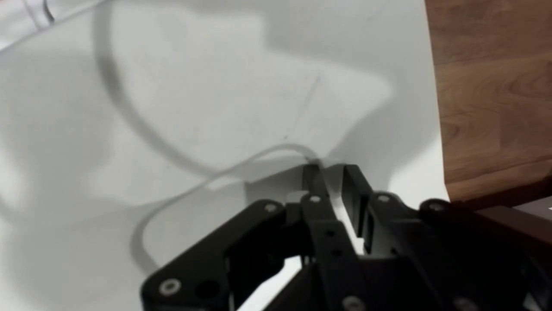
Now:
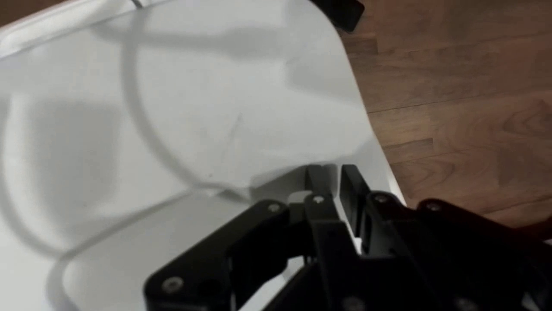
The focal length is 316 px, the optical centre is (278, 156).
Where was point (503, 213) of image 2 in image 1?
[502, 173]
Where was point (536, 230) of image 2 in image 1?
[531, 189]
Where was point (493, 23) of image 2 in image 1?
out of view
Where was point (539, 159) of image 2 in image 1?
[541, 121]
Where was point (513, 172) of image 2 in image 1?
[515, 133]
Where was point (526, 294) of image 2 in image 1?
on the gripper
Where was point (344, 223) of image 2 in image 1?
on the gripper
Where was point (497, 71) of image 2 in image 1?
[508, 30]
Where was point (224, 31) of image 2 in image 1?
out of view
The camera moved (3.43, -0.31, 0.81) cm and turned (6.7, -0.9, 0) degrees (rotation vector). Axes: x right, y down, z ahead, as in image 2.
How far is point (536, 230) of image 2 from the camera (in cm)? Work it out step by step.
Same point in image 1: (531, 189)
Lens distortion: small
Without the rotation = (531, 189) rotated by (-6.7, 0.9, 0) degrees = (544, 228)
Parallax in x = 544 - 536 = 8 px, too small to triangulate
Depth ≈ 100.0 cm
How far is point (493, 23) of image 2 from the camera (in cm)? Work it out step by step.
Same point in image 1: out of view, so can't triangulate
Depth ≈ 93.2 cm
